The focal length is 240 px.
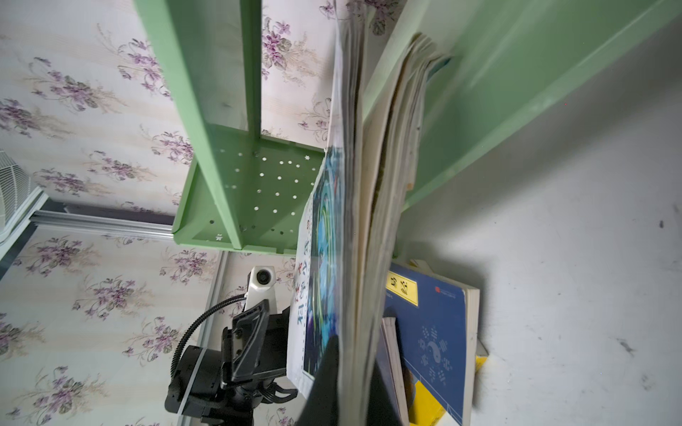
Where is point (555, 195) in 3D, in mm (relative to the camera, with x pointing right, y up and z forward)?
(180, 13, 205)

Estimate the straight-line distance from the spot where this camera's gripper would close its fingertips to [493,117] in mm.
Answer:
125

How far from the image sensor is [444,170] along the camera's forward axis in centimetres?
15.6

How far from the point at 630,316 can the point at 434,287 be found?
0.499 ft

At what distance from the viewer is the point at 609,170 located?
173mm

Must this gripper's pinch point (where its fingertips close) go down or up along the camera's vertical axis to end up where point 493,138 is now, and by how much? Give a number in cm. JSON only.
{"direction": "up", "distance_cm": 8.6}

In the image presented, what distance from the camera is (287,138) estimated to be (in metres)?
0.634

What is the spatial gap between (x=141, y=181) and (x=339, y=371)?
94.9cm

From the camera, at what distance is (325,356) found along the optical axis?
8.1 cm

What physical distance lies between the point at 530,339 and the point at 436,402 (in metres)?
0.144

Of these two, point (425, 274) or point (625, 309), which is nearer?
point (625, 309)

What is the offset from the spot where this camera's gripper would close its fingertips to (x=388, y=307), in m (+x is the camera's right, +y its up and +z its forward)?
(0.071, -0.096, 0.295)

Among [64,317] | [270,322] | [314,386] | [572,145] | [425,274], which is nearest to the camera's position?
[314,386]

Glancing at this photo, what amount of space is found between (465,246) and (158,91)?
0.676m

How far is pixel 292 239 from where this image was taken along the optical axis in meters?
0.398

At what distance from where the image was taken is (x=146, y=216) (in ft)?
2.878

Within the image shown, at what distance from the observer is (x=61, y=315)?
67.4 centimetres

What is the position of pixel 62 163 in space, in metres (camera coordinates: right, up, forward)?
(-0.808, 0.126, 0.684)

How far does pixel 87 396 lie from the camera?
0.614 m

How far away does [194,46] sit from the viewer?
0.105 meters

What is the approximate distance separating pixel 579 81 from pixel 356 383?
13.3 cm

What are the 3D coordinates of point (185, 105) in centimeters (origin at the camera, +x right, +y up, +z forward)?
(-7.4, 4.6, 11.2)

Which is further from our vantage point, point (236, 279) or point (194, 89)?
point (236, 279)

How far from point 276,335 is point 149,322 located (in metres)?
0.677

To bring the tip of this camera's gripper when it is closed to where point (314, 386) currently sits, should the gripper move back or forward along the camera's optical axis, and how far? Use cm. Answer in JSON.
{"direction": "back", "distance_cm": 2.7}

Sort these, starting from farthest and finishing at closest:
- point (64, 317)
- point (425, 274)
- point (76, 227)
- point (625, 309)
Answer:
point (76, 227) > point (64, 317) > point (425, 274) > point (625, 309)

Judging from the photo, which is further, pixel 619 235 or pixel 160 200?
pixel 160 200
